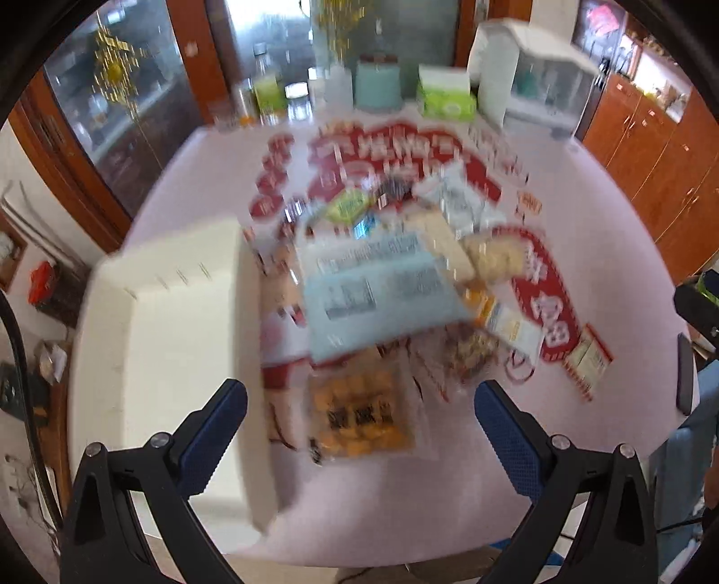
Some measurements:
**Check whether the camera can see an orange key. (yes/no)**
no

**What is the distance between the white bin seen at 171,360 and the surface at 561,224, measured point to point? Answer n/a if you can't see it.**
639 millimetres

